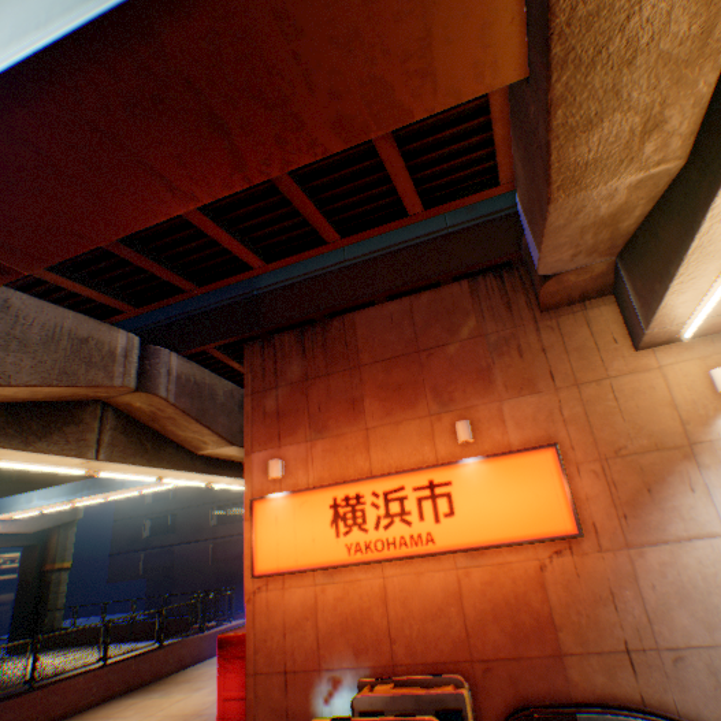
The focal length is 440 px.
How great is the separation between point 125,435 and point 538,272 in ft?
36.7

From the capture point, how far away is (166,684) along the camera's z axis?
1501 centimetres

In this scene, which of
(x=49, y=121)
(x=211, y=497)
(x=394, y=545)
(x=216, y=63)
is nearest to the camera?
(x=216, y=63)

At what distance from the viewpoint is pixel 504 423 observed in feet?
28.7

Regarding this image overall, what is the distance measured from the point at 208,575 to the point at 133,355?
108 feet

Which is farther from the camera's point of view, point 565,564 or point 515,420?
point 515,420

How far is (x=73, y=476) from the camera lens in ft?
64.3

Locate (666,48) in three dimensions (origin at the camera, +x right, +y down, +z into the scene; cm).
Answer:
(250, -254, 340)

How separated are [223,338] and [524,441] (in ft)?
27.6

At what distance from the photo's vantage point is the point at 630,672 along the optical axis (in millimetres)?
6797

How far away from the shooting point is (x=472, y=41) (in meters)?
4.06

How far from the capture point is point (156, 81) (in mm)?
4208

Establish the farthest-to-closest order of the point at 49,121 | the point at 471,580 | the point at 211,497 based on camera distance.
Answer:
the point at 211,497 → the point at 471,580 → the point at 49,121

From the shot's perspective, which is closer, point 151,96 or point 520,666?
point 151,96

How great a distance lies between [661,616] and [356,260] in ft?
31.7

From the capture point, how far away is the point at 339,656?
28.2ft

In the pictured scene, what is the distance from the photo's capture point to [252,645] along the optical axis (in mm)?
9332

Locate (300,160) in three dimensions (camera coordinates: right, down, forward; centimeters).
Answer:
(-69, -235, 518)

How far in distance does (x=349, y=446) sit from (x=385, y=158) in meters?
6.00

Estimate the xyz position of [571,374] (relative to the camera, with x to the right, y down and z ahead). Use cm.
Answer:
(425, 28, 856)

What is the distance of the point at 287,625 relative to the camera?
361 inches

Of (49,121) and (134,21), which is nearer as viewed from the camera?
(134,21)

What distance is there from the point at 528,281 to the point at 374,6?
6.95 meters
